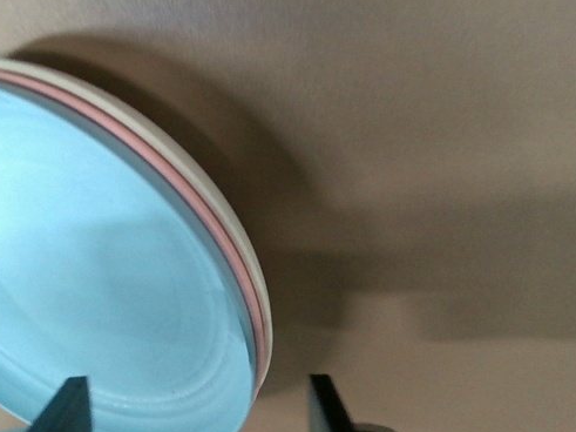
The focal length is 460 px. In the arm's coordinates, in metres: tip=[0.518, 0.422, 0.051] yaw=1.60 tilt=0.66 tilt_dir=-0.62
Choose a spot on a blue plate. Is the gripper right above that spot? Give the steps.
Blue plate: at (31, 247)
Going straight down, the gripper lands at: (227, 339)
Error right in the picture ≈ -0.102 m
Error up in the picture ≈ 0.013 m
Picture right, in the arm's axes = (cos(yaw), sin(yaw)) = (cos(1.60), sin(1.60)) = (-0.029, 1.000)
Picture up, in the arm's axes = (-sin(yaw), cos(yaw)) = (-1.000, -0.029)
Move = error right × picture right + error up × picture up = -0.102 × (-0.029, 1.000) + 0.013 × (-1.000, -0.029) = (-0.010, -0.102) m
Goal = tip + move = (0.518, 0.422) + (-0.010, -0.102) = (0.508, 0.320) m
Length of the move = √((-0.010)² + (-0.102)²) = 0.102 m
Lined up (within 0.02 m)? 0.102 ≥ 0.02, so no
